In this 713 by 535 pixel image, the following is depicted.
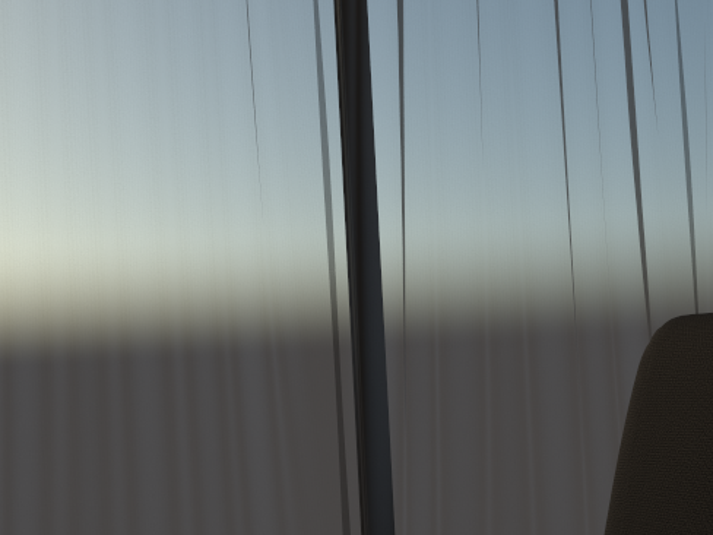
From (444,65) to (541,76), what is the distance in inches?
10.5

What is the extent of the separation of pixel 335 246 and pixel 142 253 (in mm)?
482

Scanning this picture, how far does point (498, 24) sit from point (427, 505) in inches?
49.7

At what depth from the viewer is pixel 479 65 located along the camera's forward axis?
3.34 meters

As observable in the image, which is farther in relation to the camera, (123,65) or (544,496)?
(544,496)

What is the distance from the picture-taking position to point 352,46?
326cm

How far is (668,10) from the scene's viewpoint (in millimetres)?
3614

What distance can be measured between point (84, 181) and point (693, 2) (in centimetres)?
181

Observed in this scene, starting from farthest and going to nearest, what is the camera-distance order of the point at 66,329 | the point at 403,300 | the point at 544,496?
1. the point at 544,496
2. the point at 403,300
3. the point at 66,329

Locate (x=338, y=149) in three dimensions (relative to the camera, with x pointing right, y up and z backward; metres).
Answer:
(-0.04, 0.29, -3.18)

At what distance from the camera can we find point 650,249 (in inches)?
140

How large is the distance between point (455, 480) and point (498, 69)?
1.08 meters

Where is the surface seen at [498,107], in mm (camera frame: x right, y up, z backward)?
(374, 417, -3388)

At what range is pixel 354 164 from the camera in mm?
3244

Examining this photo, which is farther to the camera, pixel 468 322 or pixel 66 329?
pixel 468 322

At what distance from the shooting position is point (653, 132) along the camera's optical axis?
3554 mm

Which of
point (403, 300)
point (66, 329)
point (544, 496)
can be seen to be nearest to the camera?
point (66, 329)

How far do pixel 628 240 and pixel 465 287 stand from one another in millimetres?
521

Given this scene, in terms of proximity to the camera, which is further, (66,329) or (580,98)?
(580,98)

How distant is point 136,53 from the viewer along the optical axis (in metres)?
2.98

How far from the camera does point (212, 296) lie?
302 centimetres

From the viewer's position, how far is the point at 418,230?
3272mm

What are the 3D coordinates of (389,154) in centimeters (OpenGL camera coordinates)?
(8, 28, -320)
